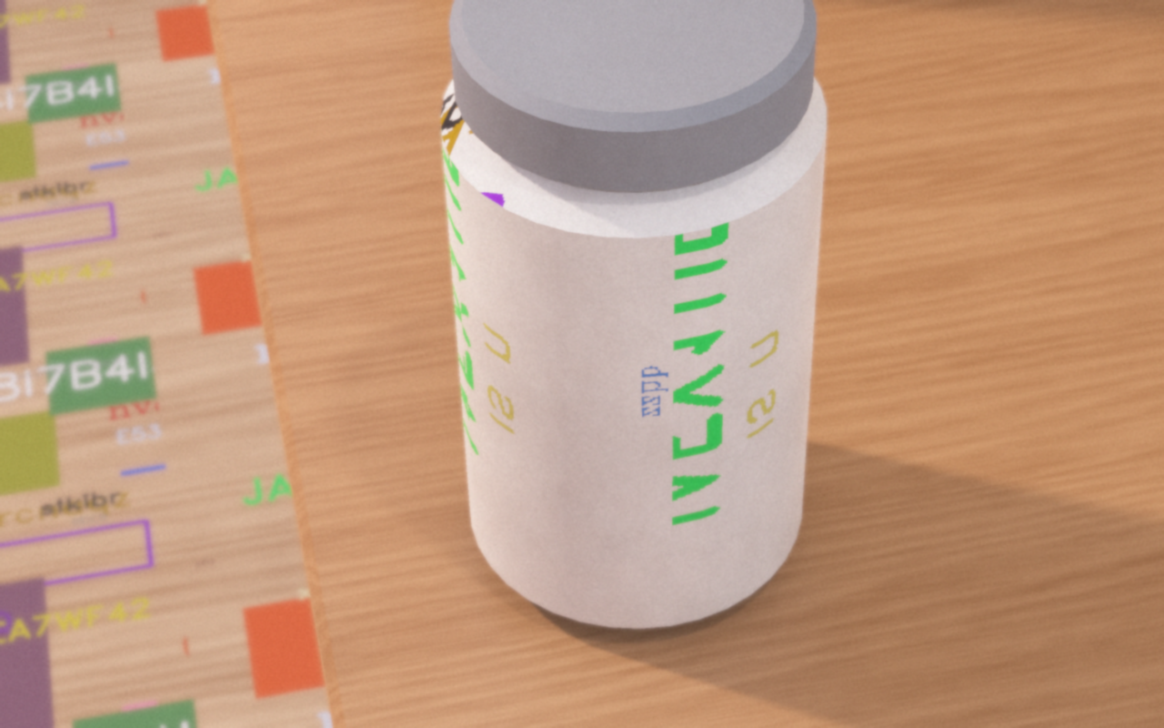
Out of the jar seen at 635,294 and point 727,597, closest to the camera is the jar seen at 635,294.
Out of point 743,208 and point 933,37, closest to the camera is point 743,208.
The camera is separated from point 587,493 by 39.3 cm.
